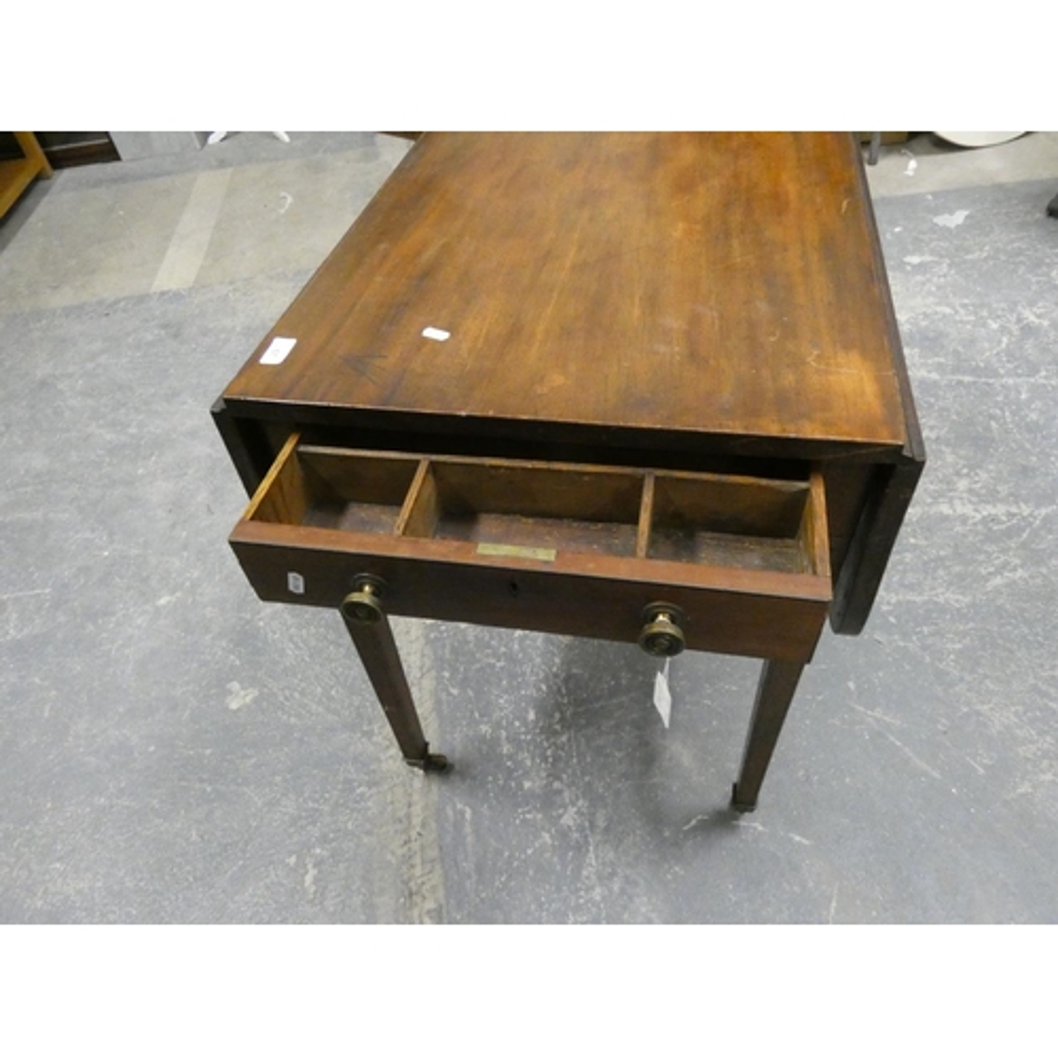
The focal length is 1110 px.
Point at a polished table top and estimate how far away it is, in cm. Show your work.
Position in the image: (606, 299)
Opposite edges: (276, 324), (885, 293)
Apparent size = √((885 − 276)² + (324 − 293)²) = 610 px
Actual size ≈ 53.1 cm
Distance = focal length × actual size ÷ apparent size = 1110 × 53.1 ÷ 610 = 96.6 cm
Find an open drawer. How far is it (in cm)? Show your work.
Position in the image: (544, 544)
Opposite edges: (244, 519), (828, 570)
Apparent size = √((828 − 244)² + (570 − 519)²) = 586 px
Actual size ≈ 45.3 cm
Distance = focal length × actual size ÷ apparent size = 1110 × 45.3 ÷ 586 = 85.8 cm
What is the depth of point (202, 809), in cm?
116.2
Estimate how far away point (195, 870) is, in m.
1.113
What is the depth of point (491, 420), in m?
0.871
